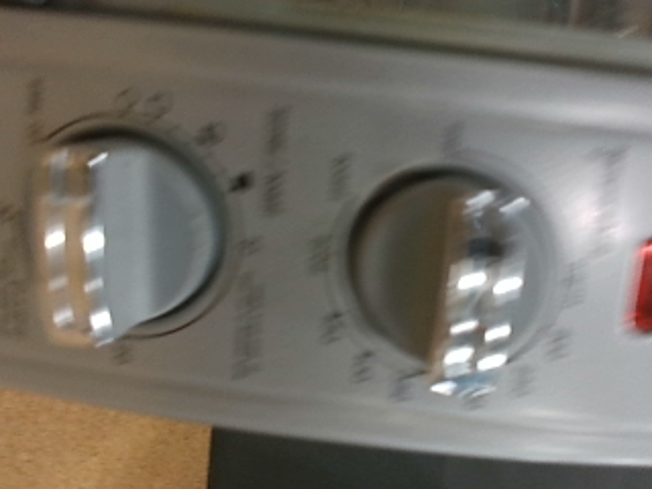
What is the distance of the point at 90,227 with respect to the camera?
0.099 m

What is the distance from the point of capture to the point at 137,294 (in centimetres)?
11.1

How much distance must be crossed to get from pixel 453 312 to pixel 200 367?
5.3 centimetres

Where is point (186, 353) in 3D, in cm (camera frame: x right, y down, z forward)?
(-2.9, 2.2, 12.2)

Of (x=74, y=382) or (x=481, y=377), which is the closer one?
(x=481, y=377)

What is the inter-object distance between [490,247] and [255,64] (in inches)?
2.08

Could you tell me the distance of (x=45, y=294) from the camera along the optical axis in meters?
0.100

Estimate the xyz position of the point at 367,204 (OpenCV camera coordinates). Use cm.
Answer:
(0.6, -0.7, 11.5)

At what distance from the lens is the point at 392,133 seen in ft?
0.370

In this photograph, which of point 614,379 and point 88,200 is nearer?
point 88,200

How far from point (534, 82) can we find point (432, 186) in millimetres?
26

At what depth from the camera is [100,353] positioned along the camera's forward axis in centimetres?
12.4

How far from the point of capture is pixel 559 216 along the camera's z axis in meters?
0.115

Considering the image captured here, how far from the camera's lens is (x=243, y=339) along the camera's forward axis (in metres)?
0.120

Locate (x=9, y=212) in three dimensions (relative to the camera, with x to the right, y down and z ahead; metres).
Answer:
(-0.063, -0.006, 0.121)

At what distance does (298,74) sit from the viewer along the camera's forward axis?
0.112m

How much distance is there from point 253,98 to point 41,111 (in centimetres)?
4.0

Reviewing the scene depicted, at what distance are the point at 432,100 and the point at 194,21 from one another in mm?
46

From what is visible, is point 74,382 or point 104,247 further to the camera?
point 74,382

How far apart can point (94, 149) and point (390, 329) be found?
0.194ft

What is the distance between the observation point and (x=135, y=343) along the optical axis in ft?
0.402
